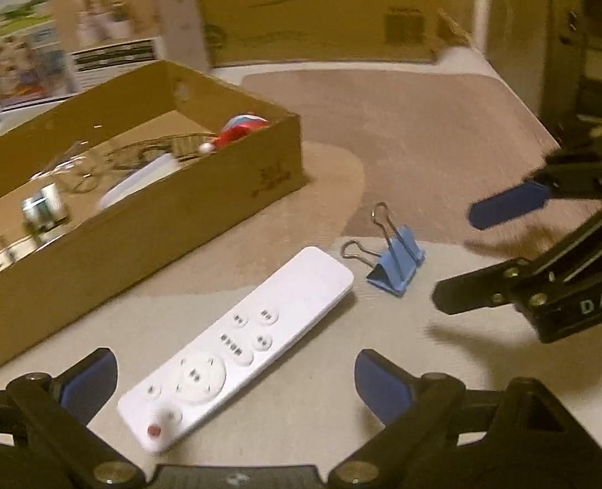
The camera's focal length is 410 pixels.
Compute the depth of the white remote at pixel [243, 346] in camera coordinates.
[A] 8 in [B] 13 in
[A] 8 in
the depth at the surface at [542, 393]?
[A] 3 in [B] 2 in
[A] 3 in
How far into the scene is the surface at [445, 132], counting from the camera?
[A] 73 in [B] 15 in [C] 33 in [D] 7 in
[B] 15 in
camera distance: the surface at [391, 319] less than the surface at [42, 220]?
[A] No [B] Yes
[B] Yes
